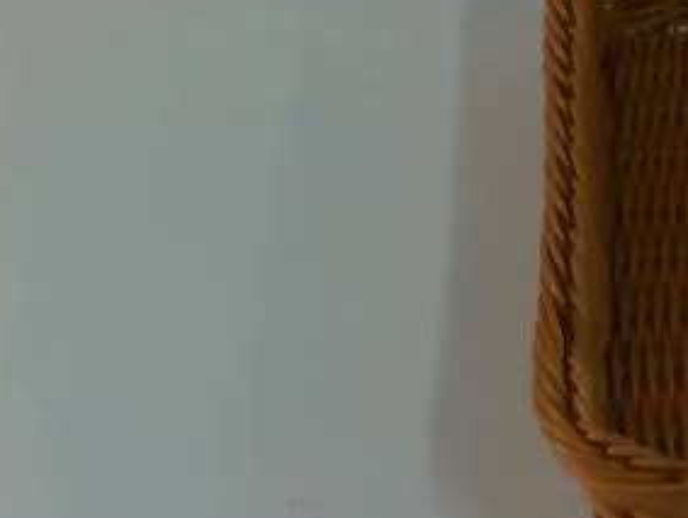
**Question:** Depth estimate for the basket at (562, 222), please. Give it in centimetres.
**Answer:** 46.3 centimetres or so.

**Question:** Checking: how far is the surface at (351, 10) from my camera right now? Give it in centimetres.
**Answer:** Approximately 63.0 centimetres.

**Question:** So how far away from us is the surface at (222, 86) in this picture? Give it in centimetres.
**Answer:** Roughly 59.6 centimetres from the viewpoint.

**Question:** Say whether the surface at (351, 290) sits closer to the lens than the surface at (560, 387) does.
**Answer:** No.

